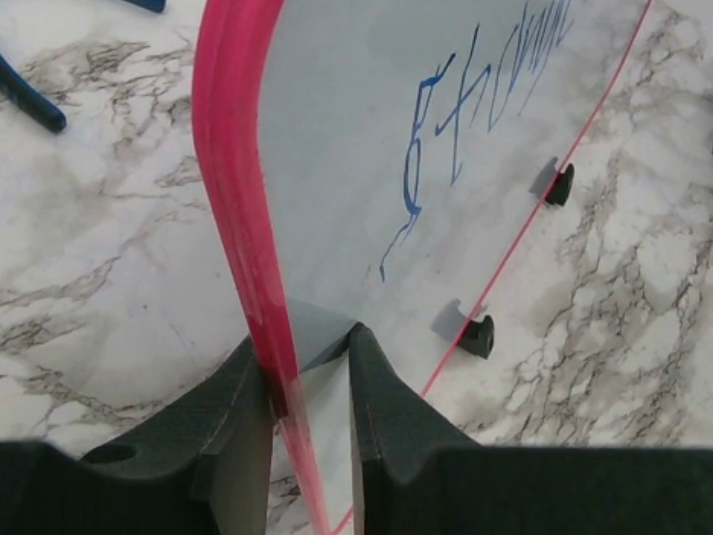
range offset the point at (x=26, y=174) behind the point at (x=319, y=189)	22.9 cm.
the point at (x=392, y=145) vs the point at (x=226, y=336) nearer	The point at (x=392, y=145).
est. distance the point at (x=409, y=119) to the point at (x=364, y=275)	3.7 cm.
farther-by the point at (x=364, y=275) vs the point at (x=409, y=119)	2.1 cm.
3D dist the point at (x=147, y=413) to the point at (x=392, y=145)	24.2 cm.
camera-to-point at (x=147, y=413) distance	30.2 cm.
